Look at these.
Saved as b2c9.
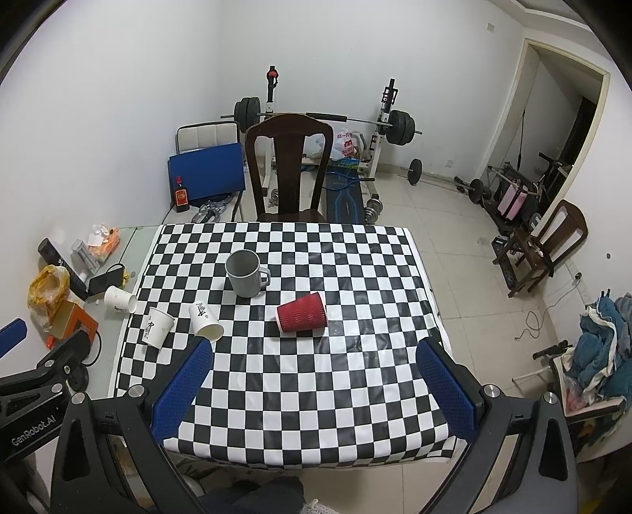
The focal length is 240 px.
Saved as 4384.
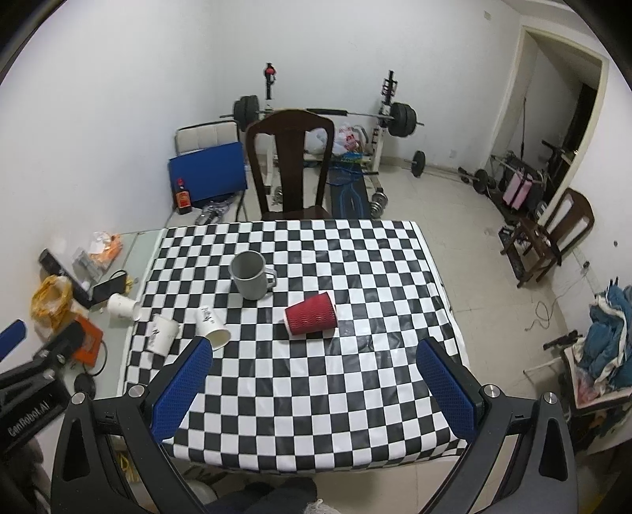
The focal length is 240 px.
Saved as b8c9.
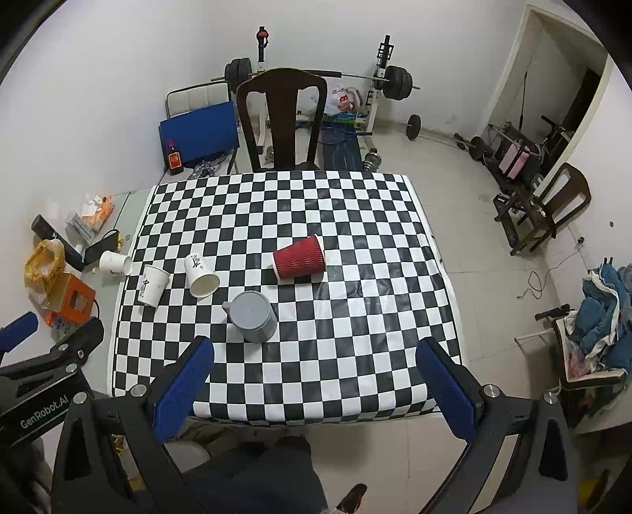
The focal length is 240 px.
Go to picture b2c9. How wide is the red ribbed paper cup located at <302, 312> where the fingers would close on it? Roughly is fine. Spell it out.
seven centimetres
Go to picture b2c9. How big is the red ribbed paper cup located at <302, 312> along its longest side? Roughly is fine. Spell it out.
eleven centimetres
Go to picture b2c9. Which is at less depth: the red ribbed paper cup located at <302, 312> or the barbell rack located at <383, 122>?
the red ribbed paper cup
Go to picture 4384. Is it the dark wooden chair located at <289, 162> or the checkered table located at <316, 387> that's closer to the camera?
the checkered table
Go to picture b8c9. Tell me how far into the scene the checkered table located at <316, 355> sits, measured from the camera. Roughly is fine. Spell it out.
forty-eight centimetres
